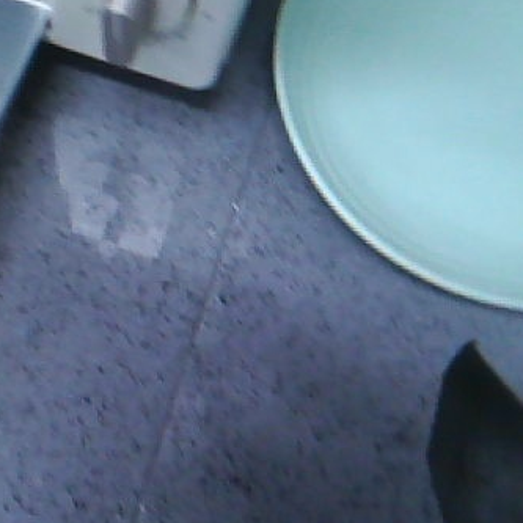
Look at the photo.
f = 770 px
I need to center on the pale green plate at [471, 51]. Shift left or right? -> right
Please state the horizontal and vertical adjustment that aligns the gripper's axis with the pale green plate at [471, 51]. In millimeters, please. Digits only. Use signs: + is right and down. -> [128, -25]
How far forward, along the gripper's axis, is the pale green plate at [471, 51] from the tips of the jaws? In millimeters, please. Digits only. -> 241
